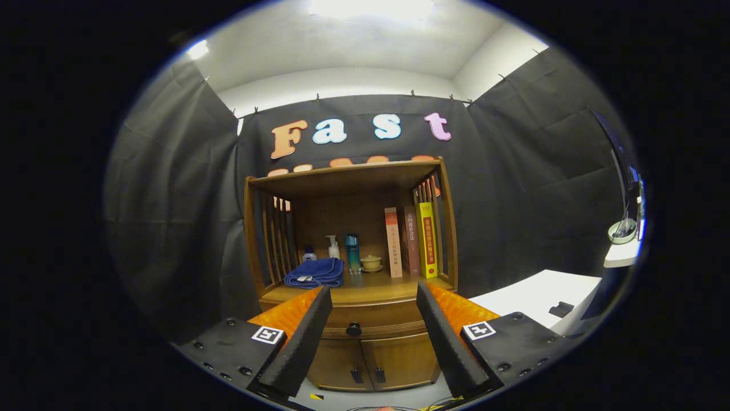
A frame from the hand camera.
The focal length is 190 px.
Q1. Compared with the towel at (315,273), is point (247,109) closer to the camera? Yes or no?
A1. No

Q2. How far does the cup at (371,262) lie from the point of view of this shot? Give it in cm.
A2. 71.5 centimeters

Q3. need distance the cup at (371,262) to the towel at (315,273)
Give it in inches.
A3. 9.2 inches

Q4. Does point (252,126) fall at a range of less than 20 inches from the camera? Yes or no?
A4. No

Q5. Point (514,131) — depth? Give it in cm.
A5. 101.1 centimeters

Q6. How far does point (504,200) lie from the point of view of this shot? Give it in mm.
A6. 1146 millimeters

